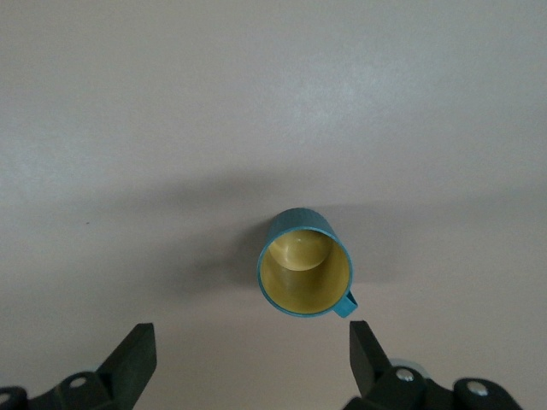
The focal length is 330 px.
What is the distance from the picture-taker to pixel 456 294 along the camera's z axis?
390mm

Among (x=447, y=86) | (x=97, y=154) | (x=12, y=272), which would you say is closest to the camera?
(x=447, y=86)

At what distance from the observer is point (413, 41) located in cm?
33.6

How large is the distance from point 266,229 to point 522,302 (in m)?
0.32

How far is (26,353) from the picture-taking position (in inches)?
16.48

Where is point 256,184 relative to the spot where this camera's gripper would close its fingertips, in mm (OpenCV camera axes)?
(-10, -85, 205)

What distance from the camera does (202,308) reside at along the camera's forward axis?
0.40 m

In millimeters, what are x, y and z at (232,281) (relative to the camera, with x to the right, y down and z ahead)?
(-51, 89, 393)

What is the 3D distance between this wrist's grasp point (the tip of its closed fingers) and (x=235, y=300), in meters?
0.24

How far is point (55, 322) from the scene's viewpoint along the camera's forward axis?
16.11 inches

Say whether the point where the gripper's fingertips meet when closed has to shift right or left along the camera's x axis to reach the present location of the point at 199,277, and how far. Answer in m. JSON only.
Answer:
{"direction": "left", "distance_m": 0.080}

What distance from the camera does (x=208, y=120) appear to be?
1.168ft

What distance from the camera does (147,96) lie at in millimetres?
353

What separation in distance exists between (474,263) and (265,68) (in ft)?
1.06

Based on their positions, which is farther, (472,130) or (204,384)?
(204,384)

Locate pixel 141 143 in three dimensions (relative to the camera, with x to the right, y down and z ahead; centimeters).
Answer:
(-14.8, -6.9, 36.3)

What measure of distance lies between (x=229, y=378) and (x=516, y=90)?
0.47m

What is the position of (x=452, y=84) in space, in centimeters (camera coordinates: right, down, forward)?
(18.5, -12.8, 34.3)

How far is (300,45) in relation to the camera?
33.9cm

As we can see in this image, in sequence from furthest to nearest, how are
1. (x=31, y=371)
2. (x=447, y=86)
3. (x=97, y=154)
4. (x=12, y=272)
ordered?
1. (x=31, y=371)
2. (x=12, y=272)
3. (x=97, y=154)
4. (x=447, y=86)

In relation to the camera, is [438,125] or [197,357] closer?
[438,125]

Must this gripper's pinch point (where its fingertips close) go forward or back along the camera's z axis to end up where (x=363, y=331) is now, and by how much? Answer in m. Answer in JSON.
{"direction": "back", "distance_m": 0.028}

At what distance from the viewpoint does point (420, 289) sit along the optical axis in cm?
39.0

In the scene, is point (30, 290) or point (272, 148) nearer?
point (272, 148)

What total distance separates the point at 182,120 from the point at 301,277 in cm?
21.7

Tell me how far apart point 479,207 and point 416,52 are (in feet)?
0.60

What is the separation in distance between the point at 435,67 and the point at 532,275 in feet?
0.87
